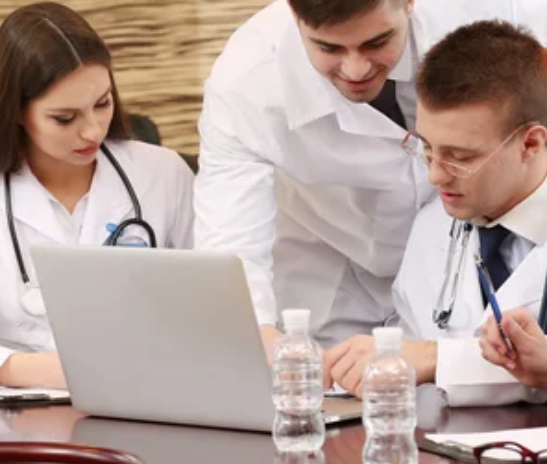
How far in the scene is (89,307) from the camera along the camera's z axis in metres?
2.47

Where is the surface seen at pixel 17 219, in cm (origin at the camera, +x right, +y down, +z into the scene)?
(-53, -3, 342)

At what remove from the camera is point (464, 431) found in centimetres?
233

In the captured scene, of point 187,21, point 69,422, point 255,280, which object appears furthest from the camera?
point 187,21

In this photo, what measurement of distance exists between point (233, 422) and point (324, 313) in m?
1.27

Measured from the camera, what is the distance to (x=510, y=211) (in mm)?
2870

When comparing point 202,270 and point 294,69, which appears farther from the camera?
point 294,69

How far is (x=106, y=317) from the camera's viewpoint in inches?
96.6

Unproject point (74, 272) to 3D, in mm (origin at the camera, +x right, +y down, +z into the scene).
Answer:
(-298, 61, 2465)

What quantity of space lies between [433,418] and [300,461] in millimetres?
326

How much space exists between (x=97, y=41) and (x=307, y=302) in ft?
2.49

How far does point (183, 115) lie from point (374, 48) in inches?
63.6

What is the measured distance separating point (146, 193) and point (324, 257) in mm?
432

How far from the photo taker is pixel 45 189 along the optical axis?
3.47 metres

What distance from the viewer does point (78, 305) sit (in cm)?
248

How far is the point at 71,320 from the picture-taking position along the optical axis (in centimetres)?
251

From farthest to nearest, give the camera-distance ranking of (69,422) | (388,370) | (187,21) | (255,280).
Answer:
(187,21) → (255,280) → (69,422) → (388,370)

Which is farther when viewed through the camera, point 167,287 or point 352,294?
point 352,294

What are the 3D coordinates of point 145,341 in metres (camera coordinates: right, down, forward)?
(-0.19, 0.16, 2.44)

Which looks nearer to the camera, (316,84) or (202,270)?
(202,270)

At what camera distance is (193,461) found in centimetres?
224

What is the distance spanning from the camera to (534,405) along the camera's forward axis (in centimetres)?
254

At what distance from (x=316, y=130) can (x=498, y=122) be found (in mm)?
670
